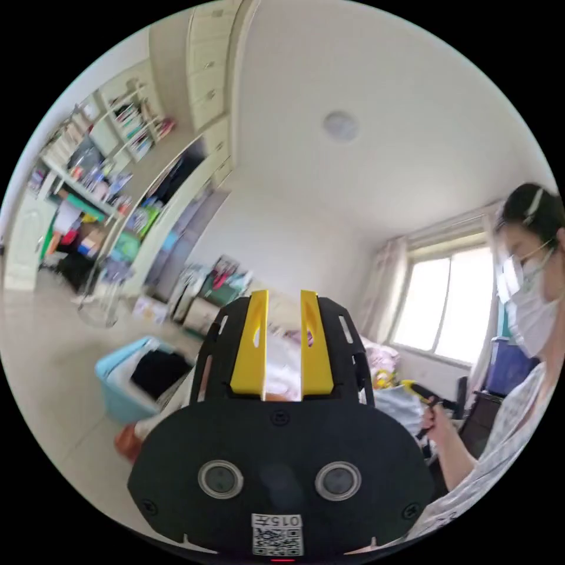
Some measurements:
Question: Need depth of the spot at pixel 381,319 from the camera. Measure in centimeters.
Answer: 245.4 centimeters

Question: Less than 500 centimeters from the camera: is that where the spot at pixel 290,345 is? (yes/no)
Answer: Yes

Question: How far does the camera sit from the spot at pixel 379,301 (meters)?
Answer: 2.685 meters

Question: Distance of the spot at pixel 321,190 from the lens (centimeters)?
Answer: 294.2 centimeters

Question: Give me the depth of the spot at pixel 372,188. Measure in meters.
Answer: 2.294 meters

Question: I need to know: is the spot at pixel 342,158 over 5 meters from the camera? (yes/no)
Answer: No

